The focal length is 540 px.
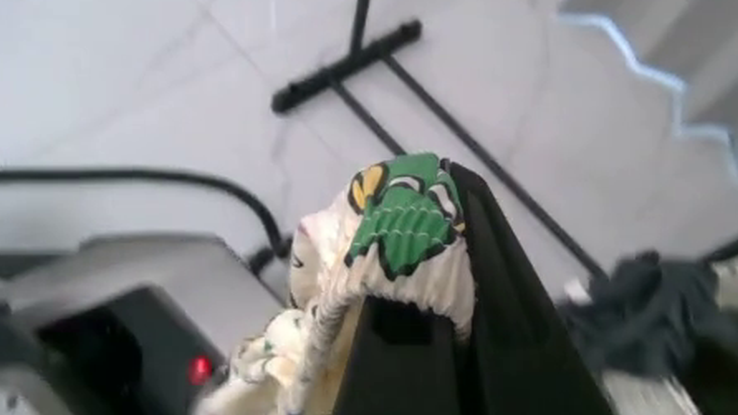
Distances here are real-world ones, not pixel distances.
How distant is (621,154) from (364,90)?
1.961 ft

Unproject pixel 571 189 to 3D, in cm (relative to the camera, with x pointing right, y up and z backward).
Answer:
(43.5, 3.9, -111.6)

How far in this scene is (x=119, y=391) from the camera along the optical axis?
61.9cm

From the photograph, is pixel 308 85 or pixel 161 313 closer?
pixel 161 313

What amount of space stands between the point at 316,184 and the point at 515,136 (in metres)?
0.454

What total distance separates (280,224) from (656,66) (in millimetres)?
989

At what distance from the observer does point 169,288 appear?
65.4 centimetres

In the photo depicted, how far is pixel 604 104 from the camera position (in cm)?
123.2

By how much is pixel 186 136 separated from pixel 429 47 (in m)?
0.579

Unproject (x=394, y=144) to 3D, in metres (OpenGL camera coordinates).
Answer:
(0.054, 0.128, -1.085)

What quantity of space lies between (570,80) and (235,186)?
0.815 metres

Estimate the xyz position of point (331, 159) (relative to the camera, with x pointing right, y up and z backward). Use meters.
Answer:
(-0.072, 0.095, -1.056)

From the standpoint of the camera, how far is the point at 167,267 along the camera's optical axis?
66.6 centimetres

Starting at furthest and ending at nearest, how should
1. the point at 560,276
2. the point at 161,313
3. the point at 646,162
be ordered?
the point at 646,162, the point at 560,276, the point at 161,313

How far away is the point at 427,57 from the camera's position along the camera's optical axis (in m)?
1.209

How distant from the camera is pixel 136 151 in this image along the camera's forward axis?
3.253 ft

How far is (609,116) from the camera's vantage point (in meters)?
1.218

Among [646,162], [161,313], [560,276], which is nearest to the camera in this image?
[161,313]

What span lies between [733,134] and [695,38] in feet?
0.814

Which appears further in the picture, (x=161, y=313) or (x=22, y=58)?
(x=22, y=58)

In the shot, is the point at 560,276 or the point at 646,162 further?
the point at 646,162

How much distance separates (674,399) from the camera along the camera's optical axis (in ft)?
1.665

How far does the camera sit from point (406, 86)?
115.9 cm
